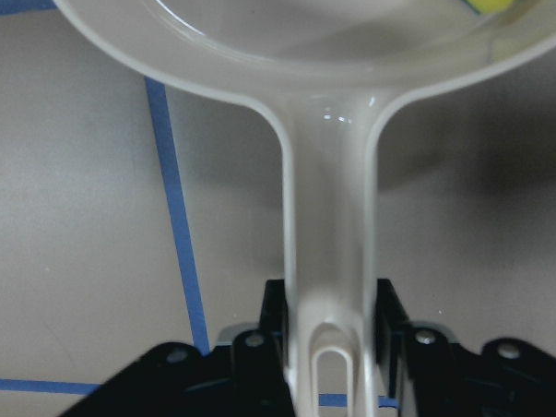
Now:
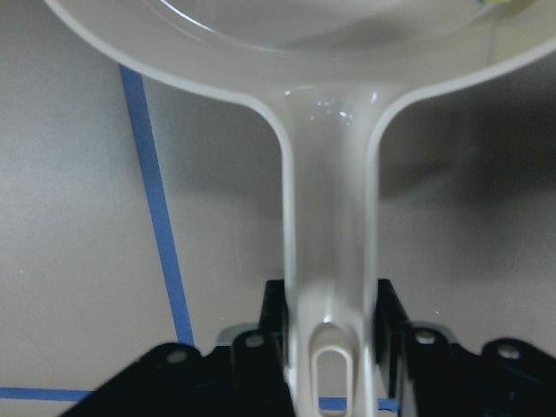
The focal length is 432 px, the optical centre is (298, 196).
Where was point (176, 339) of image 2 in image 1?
[190, 335]
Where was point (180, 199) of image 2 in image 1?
[197, 202]
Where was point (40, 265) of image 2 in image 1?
[65, 263]
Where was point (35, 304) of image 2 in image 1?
[59, 301]
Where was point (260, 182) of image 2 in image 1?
[272, 185]
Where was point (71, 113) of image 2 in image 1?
[99, 121]
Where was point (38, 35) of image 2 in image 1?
[71, 51]
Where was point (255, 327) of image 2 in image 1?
on the gripper
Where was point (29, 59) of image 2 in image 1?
[62, 72]
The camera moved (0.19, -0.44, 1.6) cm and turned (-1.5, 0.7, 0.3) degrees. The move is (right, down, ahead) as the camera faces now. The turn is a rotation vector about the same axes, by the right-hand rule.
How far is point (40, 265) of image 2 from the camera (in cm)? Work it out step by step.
Same point in image 1: (65, 263)
Lens distortion: small
Without the rotation = (65, 263) rotated by (1.5, -0.7, -0.3) degrees = (59, 253)
Disparity in x = 59 − 40 = 19 px
Pixels from centre = 59 − 298 = -239 px
Depth = (focal length × move right − pixels from centre × move ahead) / disparity = (432 × 0.19 − (-239) × 1.6) / 19 = (82.08 − (-382.4)) / 19 = 464.48 / 19 = 24.4 cm
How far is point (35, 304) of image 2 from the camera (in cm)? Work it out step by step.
Same point in image 1: (59, 301)
Lens distortion: small
Without the rotation = (59, 301) rotated by (1.5, -0.7, -0.3) degrees = (54, 291)
Disparity in x = 54 − 35 = 19 px
Pixels from centre = 54 − 298 = -244 px
Depth = (focal length × move right − pixels from centre × move ahead) / disparity = (432 × 0.19 − (-244) × 1.6) / 19 = (82.08 − (-390.4)) / 19 = 472.48 / 19 = 24.9 cm
